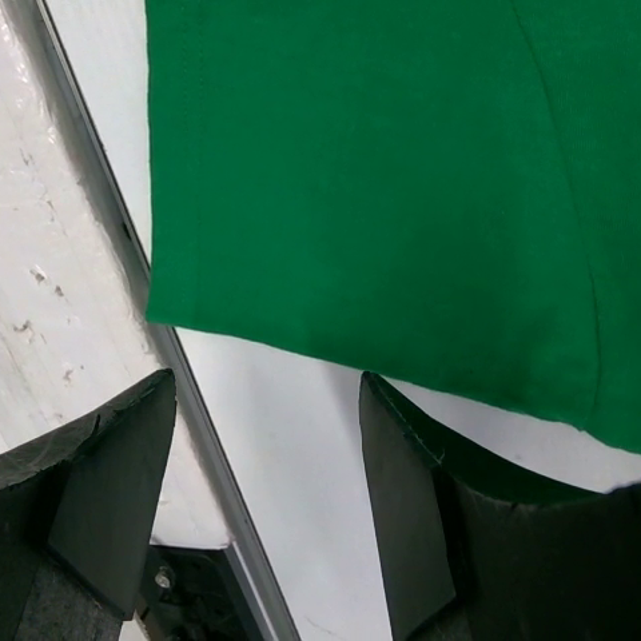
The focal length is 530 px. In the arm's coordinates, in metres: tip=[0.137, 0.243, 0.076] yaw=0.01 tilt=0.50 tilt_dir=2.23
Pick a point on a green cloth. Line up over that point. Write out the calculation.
Green cloth: at (441, 194)
Going straight down, the gripper lands at: (323, 292)
Error right in the image ≈ 0.038 m
Error up in the image ≈ 0.042 m
Image right, in the arm's axes = (cos(yaw), sin(yaw)) = (cos(0.01), sin(0.01)) = (1.000, 0.010)
Image up, in the arm's axes = (-sin(yaw), cos(yaw)) = (-0.010, 1.000)
Move = error right * image right + error up * image up = 0.038 * (1.000, 0.010) + 0.042 * (-0.010, 1.000) = (0.038, 0.042) m
Target = tip + move = (0.137, 0.243) + (0.038, 0.042) = (0.175, 0.285) m
Distance to move = sqrt(0.038^2 + 0.042^2) = 0.057 m
Lined up already (within 0.02 m)? 0.057 >= 0.02, so no
